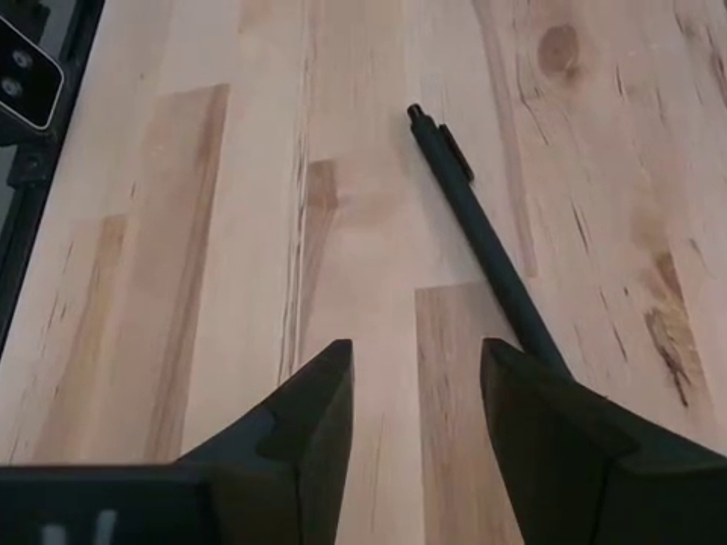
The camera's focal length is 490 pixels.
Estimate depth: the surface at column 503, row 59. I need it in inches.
8.3 in from the camera.
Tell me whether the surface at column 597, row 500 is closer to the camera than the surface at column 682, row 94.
yes
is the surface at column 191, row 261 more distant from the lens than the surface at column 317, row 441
yes
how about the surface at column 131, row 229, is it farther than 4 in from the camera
yes
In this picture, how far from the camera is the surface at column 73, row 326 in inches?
About 8.4 in.
